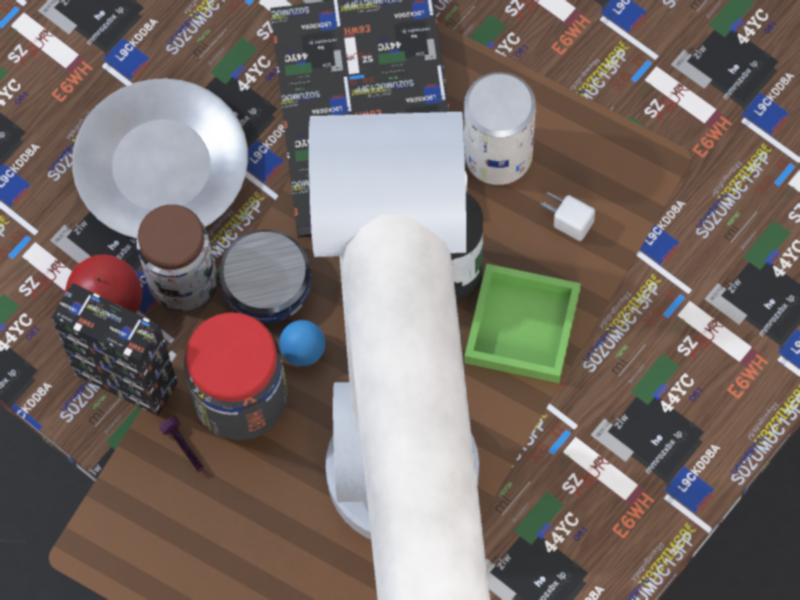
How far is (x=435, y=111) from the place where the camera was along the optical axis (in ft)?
8.430

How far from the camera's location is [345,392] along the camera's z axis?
7.698 feet

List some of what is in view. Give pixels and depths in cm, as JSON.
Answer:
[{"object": "jar", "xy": [235, 376], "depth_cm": 237.8}, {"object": "bolt", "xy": [172, 430], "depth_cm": 247.7}]

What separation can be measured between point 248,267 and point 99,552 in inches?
11.83

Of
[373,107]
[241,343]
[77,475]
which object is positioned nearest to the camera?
[241,343]

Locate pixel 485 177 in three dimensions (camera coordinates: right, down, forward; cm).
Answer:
(8.2, -11.7, 255.5)

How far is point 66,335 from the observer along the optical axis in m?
2.392

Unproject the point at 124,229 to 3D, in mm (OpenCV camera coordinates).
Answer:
(-263, -67, 2543)

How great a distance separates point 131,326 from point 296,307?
0.693 ft

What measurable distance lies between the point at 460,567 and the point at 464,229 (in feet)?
0.832

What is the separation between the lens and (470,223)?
93.91 inches

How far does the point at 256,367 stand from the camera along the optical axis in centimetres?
238.0

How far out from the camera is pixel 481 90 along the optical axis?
8.109ft

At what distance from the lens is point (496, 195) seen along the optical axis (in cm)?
256.7

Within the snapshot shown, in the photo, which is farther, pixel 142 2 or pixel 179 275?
pixel 142 2

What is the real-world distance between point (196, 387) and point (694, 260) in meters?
0.500

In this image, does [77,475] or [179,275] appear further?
[77,475]

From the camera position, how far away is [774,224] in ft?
8.370
